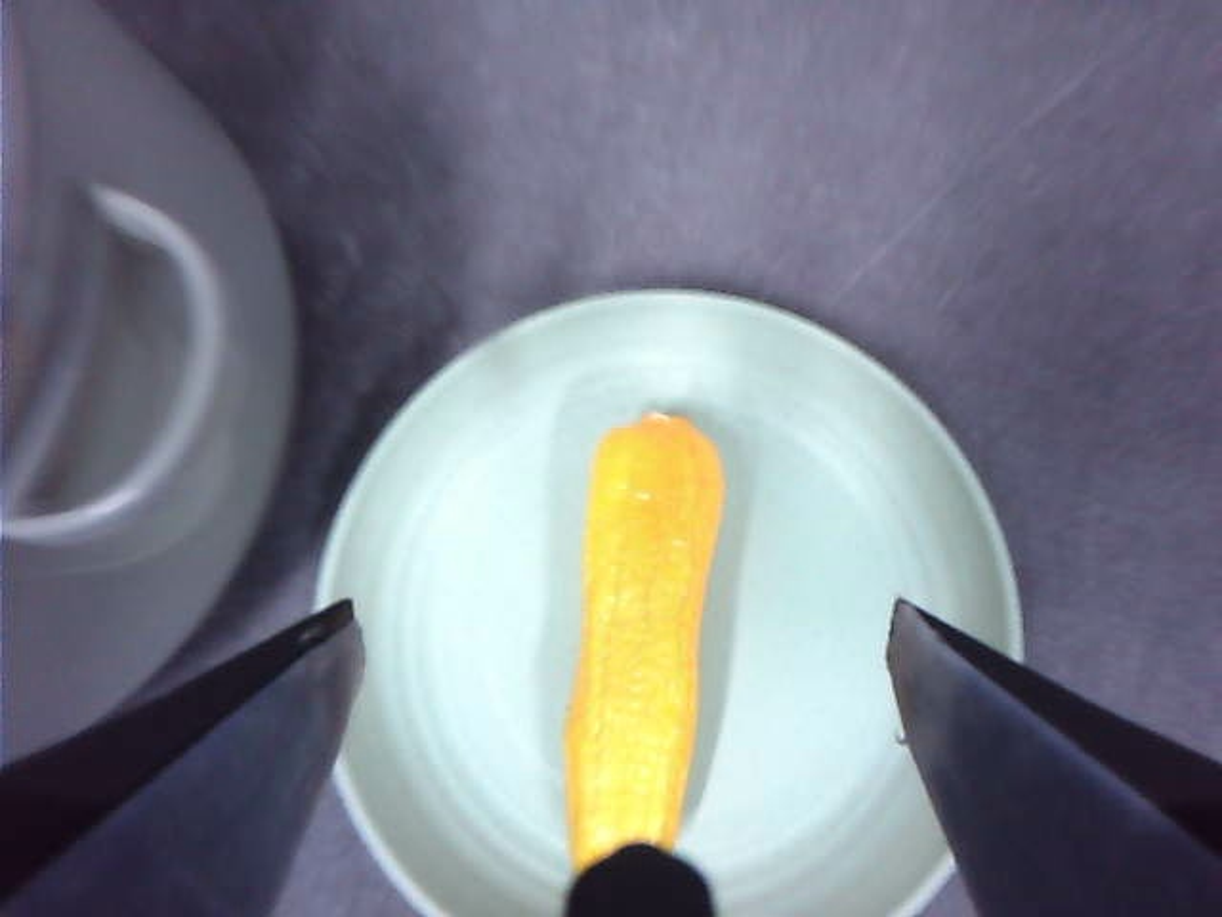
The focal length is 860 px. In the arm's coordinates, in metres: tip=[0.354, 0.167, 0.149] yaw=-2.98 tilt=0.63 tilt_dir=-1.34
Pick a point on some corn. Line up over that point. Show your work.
Corn: at (644, 631)
Going straight down, the gripper lands at: (640, 647)
Error right in the image ≈ 0.001 m
Error up in the image ≈ 0.004 m
Image right, in the arm's axes = (cos(yaw), sin(yaw)) = (cos(-2.98), sin(-2.98)) = (-0.987, -0.161)
Image up, in the arm's axes = (-sin(yaw), cos(yaw)) = (0.161, -0.987)
Move = error right × image right + error up × image up = 0.001 × (-0.987, -0.161) + 0.004 × (0.161, -0.987) = (0.000, -0.004) m
Goal = tip + move = (0.354, 0.167) + (0.000, -0.004) = (0.354, 0.163) m
Length of the move = √(0.000² + (-0.004)²) = 0.004 m
Already lined up (within 0.02 m)? 0.004 < 0.02, so yes
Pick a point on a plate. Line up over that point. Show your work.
Plate: at (858, 499)
Going straight down, the gripper lands at: (640, 647)
Error right in the image ≈ 0.066 m
Error up in the image ≈ 0.046 m
Image right, in the arm's axes = (cos(yaw), sin(yaw)) = (cos(-2.98), sin(-2.98)) = (-0.987, -0.161)
Image up, in the arm's axes = (-sin(yaw), cos(yaw)) = (0.161, -0.987)
Move = error right × image right + error up × image up = 0.066 × (-0.987, -0.161) + 0.046 × (0.161, -0.987) = (-0.058, -0.056) m
Goal = tip + move = (0.354, 0.167) + (-0.058, -0.056) = (0.296, 0.111) m
Length of the move = √((-0.058)² + (-0.056)²) = 0.081 m
Already lined up (within 0.02 m)? 0.081 ≥ 0.02, so no
